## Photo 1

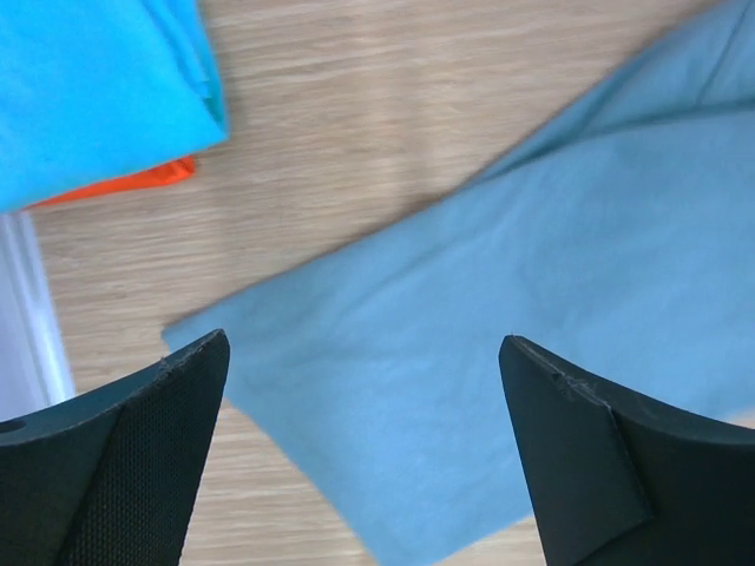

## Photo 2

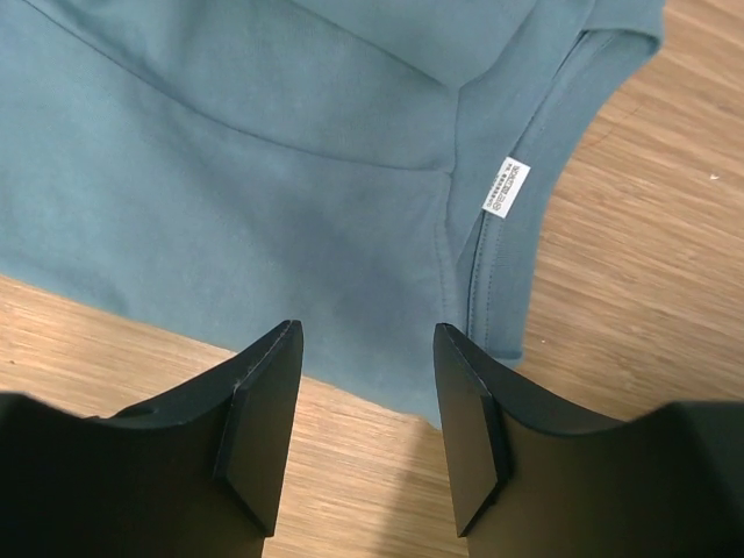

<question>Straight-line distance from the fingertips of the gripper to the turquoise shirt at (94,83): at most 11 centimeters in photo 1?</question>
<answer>No.</answer>
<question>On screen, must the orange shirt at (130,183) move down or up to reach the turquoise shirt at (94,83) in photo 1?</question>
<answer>up</answer>
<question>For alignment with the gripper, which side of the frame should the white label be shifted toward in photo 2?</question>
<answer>left</answer>
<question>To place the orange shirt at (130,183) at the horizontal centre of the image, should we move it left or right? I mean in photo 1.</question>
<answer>right</answer>
